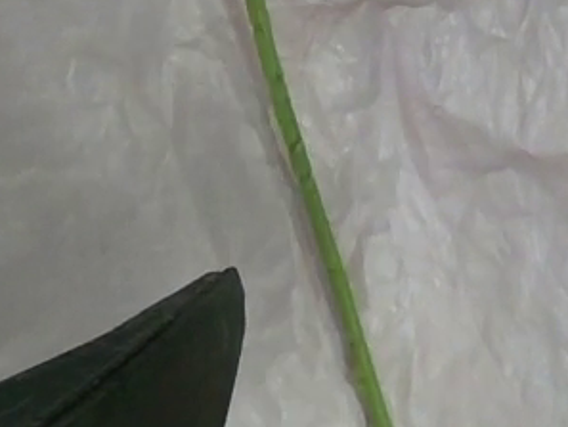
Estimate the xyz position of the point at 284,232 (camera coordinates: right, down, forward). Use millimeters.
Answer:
(1, 5, 233)

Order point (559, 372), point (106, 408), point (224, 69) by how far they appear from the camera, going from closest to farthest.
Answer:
point (106, 408) → point (224, 69) → point (559, 372)

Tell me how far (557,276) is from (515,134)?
0.05 m

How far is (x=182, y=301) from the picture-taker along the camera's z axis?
132 millimetres

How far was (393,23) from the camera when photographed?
9.31 inches

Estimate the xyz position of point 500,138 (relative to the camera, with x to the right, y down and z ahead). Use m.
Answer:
(0.066, -0.023, 0.244)

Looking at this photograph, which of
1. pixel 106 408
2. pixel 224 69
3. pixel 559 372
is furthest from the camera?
pixel 559 372

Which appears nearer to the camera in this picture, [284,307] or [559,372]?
[284,307]

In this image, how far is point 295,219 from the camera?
23.4cm

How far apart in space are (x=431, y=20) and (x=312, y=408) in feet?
0.39

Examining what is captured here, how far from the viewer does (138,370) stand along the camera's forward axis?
0.10 meters

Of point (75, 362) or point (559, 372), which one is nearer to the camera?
point (75, 362)

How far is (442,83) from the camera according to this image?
24.0cm

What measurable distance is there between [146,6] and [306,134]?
0.05m

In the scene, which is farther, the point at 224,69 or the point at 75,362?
the point at 224,69

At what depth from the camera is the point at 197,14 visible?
0.23 meters

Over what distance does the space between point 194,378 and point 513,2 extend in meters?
0.17

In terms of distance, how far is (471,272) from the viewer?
24.6cm

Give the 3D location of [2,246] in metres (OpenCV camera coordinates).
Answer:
(-0.067, 0.008, 0.218)

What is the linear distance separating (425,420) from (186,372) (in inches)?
5.58

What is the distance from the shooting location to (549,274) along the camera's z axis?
0.25 m

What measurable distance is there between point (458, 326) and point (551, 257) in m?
0.04

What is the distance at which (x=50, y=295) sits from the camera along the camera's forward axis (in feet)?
0.72
